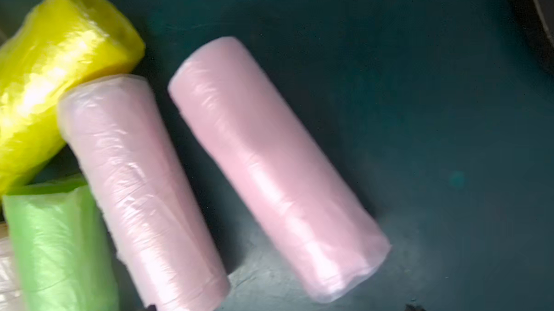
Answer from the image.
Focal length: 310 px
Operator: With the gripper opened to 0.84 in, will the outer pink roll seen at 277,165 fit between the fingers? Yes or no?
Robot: No.
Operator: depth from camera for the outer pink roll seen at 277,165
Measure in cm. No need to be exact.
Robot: 15
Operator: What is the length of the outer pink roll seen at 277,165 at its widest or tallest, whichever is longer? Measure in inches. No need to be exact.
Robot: 5
